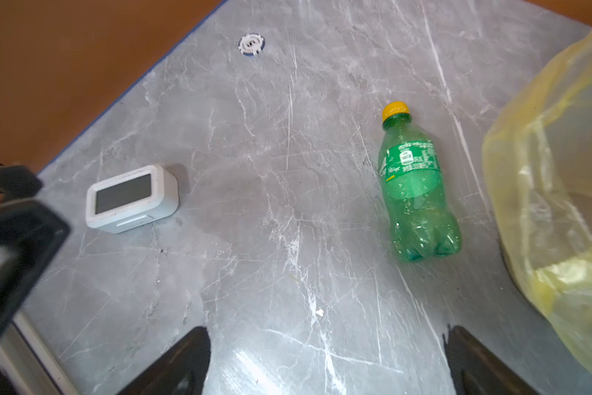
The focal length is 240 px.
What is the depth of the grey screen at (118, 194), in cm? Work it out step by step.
Physical size ~ 6.4 cm
Opposite edges: (95, 203), (151, 184)
Size in pixels = sqrt((151 - 95)**2 + (203 - 184)**2) = 59 px
Depth = focal length * physical size / size in pixels = 240 * 6.4 / 59 = 26.0 cm
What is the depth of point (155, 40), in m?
0.41
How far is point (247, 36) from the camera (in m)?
0.37
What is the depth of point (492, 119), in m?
0.30
